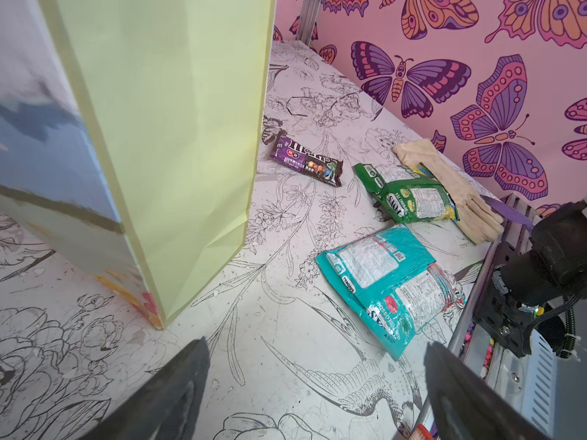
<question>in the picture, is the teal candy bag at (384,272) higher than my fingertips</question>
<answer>Yes.</answer>
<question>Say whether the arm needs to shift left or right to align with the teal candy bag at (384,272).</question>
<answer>Pretty sure it's right.</answer>
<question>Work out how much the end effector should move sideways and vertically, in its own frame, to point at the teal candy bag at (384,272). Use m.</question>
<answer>Move the gripper 0.080 m to the right and 0.101 m down.</answer>
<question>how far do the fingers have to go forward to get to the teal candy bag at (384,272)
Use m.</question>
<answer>0.171 m or so.</answer>
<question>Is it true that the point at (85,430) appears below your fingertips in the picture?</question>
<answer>Yes.</answer>
